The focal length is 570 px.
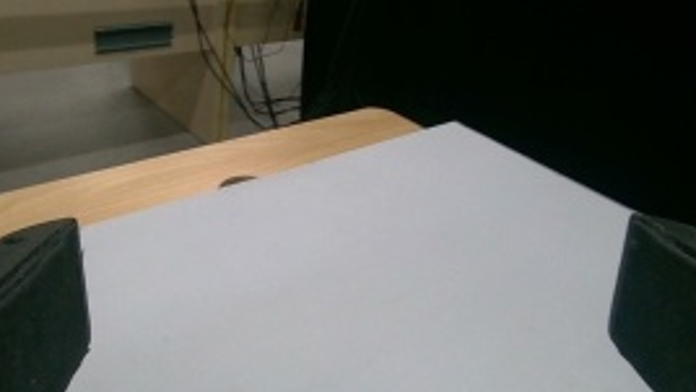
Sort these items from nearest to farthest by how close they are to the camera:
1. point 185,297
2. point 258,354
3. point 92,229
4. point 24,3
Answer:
point 258,354, point 185,297, point 92,229, point 24,3

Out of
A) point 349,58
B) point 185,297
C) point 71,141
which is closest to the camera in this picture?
point 185,297

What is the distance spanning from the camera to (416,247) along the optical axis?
0.402 m

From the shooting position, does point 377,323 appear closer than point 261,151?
Yes

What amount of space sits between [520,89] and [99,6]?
3.366 feet

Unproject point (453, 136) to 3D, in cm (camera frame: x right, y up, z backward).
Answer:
(10.3, 5.9, -57.6)

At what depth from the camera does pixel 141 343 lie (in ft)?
0.922

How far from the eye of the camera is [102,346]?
0.899ft

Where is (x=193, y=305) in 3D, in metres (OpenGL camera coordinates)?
(-0.088, -0.062, -0.312)

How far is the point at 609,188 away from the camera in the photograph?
1231mm

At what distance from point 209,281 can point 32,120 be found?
1681 millimetres

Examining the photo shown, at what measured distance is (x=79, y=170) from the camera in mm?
1510

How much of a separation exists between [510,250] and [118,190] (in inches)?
11.80

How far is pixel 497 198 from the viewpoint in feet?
1.585

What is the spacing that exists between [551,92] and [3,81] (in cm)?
179.9

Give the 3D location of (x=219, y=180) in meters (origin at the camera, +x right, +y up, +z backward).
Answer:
(-0.109, 0.013, -0.470)

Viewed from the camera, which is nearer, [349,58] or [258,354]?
[258,354]

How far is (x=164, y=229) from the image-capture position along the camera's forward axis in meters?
0.366

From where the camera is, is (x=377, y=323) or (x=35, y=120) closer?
(x=377, y=323)

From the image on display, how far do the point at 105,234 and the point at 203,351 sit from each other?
0.387 feet

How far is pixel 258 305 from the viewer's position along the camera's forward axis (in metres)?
0.323

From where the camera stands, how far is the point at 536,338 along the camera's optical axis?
0.343 meters

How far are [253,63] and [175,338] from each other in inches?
60.07
